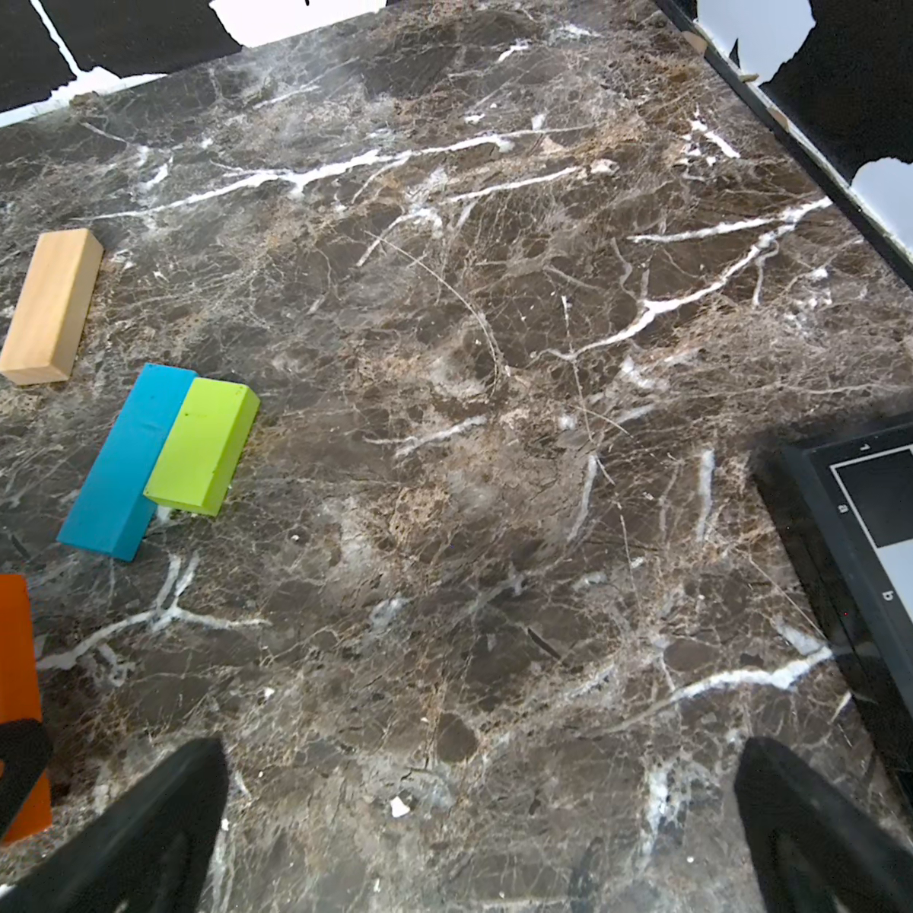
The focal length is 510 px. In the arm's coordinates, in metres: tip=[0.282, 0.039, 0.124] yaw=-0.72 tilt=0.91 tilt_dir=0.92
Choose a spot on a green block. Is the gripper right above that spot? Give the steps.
Green block: at (192, 473)
Where the gripper would land: (504, 747)
Gap right in the image ≈ -0.143 m
Gap up in the image ≈ 0.105 m
Image right, in the arm's axes = (cos(yaw), sin(yaw)) = (cos(-0.72), sin(-0.72)) = (0.752, -0.659)
Image up, in the arm's axes = (-sin(yaw), cos(yaw)) = (0.659, 0.752)
Move = gap right × image right + gap up × image up = -0.143 × (0.752, -0.659) + 0.105 × (0.659, 0.752) = (-0.038, 0.173) m
New position = tip + move = (0.282, 0.039) + (-0.038, 0.173) = (0.244, 0.212) m
Length of the move = √((-0.038)² + 0.173²) = 0.177 m
Lined up (within 0.02 m)? 0.177 ≥ 0.02, so no
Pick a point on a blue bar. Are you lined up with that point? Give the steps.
Blue bar: at (111, 515)
Where the gripper would land: (504, 747)
Gap right in the image ≈ -0.177 m
Gap up in the image ≈ 0.087 m
Image right, in the arm's axes = (cos(yaw), sin(yaw)) = (cos(-0.72), sin(-0.72)) = (0.752, -0.659)
Image up, in the arm's axes = (-sin(yaw), cos(yaw)) = (0.659, 0.752)
Move = gap right × image right + gap up × image up = -0.177 × (0.752, -0.659) + 0.087 × (0.659, 0.752) = (-0.076, 0.182) m
New position = tip + move = (0.282, 0.039) + (-0.076, 0.182) = (0.206, 0.221) m
Length of the move = √((-0.076)² + 0.182²) = 0.197 m
Lined up (within 0.02 m)? 0.197 ≥ 0.02, so no
